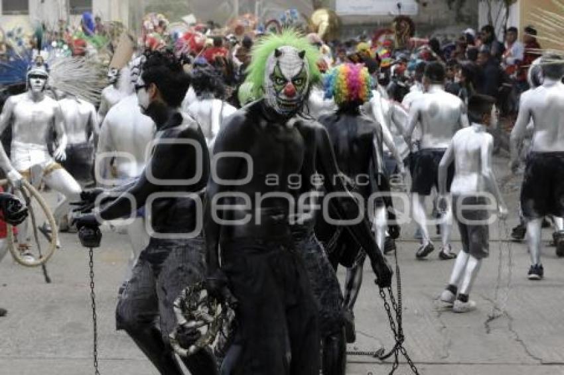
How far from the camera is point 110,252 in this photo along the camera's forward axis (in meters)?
21.8

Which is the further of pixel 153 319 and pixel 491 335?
pixel 491 335

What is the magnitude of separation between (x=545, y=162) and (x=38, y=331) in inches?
207

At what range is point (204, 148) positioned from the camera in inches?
431

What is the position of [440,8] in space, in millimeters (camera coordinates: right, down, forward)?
(3954, -4484, 53146)

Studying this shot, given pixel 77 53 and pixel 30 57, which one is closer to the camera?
pixel 30 57

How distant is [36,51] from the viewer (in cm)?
2216

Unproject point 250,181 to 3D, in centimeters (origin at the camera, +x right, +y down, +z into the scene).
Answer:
(-14, -3, 959)

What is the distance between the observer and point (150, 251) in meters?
11.0

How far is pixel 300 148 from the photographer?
983 cm

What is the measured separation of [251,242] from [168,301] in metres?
1.27

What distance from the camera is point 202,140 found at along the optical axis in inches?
431

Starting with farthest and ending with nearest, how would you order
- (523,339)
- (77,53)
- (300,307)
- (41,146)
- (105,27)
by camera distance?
(105,27), (77,53), (41,146), (523,339), (300,307)

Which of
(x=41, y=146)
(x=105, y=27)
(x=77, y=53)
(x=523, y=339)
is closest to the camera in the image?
(x=523, y=339)

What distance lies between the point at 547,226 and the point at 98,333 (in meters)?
9.74

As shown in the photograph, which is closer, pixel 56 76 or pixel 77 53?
pixel 56 76

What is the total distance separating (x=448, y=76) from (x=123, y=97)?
17.3 m

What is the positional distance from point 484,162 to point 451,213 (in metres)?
4.51

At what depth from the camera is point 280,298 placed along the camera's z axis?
9.53m

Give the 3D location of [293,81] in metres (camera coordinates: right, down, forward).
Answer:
(0.05, -0.49, 9.75)

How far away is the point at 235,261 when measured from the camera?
960 centimetres

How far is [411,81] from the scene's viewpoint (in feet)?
103

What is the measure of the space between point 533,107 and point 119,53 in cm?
359
